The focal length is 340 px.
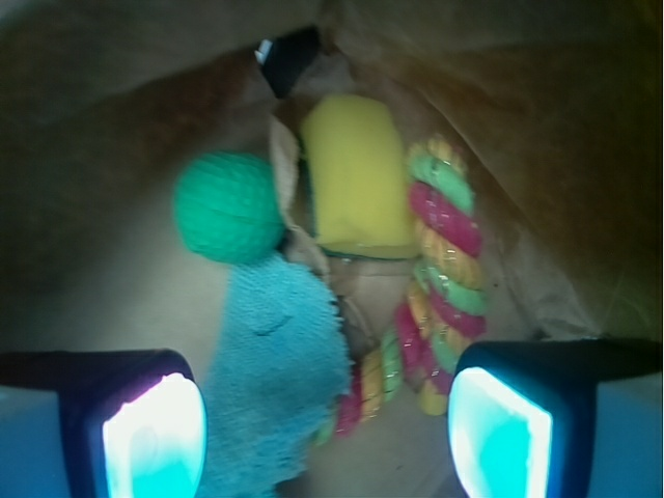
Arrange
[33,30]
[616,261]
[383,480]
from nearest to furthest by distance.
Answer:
1. [33,30]
2. [616,261]
3. [383,480]

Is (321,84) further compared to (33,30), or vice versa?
(321,84)

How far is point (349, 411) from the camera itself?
0.12 meters

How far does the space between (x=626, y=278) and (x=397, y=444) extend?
100 mm

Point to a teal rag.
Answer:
(279,364)

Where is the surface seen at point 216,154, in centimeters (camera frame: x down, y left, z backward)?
(-3.5, 3.5, -11.9)

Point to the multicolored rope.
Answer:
[447, 275]

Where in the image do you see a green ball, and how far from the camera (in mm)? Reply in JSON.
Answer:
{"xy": [227, 205], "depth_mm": 111}

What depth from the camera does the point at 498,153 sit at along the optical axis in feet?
0.35

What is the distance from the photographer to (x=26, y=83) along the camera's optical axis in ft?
0.25

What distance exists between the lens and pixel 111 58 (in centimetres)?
8.3

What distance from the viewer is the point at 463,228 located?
0.319ft

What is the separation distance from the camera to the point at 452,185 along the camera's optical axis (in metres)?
0.10

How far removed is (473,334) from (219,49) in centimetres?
11.5

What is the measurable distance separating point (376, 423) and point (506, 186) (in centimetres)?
10.2

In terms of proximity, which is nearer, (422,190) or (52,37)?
(52,37)

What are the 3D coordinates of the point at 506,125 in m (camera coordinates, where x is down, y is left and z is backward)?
(-0.037, -0.055, -0.096)

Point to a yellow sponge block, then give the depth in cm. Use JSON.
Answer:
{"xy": [358, 176], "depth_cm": 11.4}

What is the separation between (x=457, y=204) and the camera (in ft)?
0.32

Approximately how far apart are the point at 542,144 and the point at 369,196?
0.05 meters

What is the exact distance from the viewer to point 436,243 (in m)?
0.10
